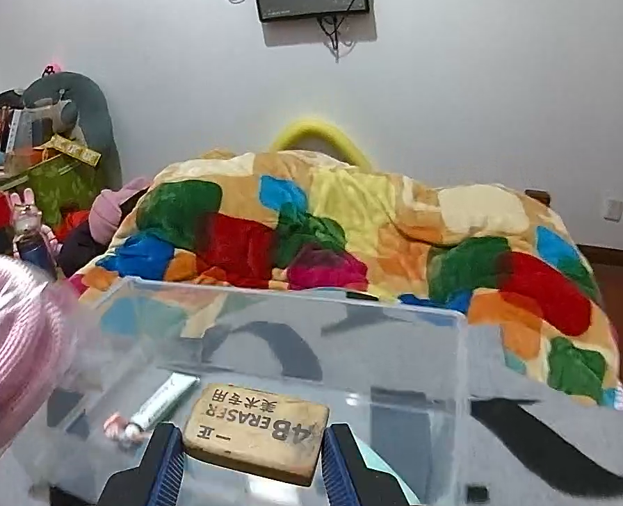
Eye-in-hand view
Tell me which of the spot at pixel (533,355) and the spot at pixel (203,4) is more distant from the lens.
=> spot at pixel (203,4)
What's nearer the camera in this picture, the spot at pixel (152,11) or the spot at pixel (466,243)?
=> spot at pixel (466,243)
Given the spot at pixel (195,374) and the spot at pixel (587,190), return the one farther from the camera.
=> spot at pixel (587,190)
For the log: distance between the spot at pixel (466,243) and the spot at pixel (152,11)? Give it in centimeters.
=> 153.3
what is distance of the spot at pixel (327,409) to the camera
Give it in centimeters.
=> 11.9
